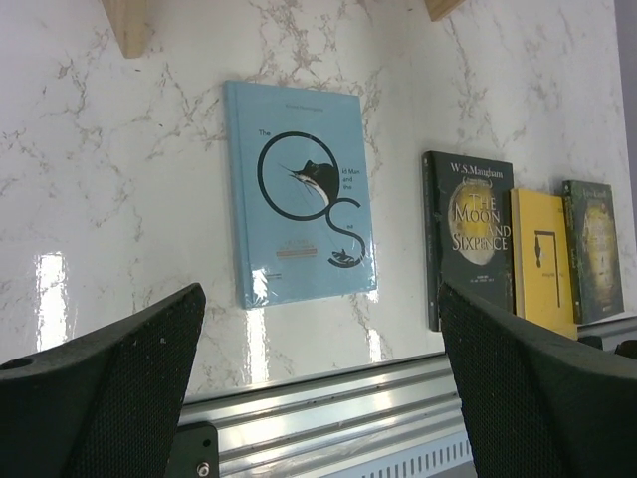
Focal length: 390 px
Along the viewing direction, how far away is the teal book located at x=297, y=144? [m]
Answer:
0.393 m
